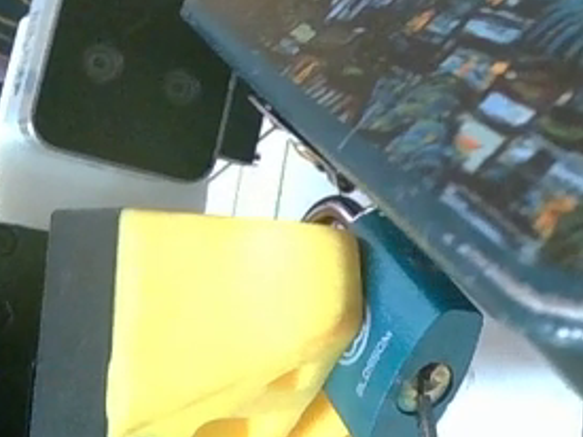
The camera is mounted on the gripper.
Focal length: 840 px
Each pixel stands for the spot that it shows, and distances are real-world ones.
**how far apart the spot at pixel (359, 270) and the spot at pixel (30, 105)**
~3.7 in

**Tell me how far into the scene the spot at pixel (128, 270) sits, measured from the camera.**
~4.7 in

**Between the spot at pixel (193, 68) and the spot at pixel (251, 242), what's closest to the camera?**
the spot at pixel (251, 242)

